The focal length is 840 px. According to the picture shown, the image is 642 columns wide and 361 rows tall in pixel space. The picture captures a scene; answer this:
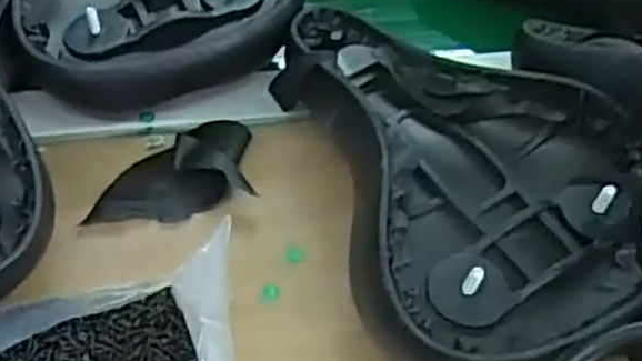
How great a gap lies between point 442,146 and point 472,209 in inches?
1.64

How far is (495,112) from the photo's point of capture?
47.8 cm

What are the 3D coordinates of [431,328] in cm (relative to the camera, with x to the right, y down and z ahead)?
(5.2, 7.2, 41.3)

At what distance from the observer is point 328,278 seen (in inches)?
18.95

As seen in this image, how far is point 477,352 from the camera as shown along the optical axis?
40.6cm

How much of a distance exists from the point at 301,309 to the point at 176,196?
10.2 centimetres

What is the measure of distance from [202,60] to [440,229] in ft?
0.571

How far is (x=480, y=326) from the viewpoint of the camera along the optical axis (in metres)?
0.418

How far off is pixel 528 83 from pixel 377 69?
8.3 cm

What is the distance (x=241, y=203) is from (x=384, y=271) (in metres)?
0.121

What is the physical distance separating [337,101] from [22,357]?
223 mm

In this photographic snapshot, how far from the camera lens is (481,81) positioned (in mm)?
476

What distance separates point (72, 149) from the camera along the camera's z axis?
1.673 feet

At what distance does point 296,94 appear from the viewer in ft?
1.706

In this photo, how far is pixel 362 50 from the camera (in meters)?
0.513

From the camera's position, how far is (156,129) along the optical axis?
1.733ft

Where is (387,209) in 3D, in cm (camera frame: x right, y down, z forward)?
(3.1, 1.4, 41.3)

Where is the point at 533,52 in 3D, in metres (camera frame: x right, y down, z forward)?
(0.124, -0.075, 0.536)
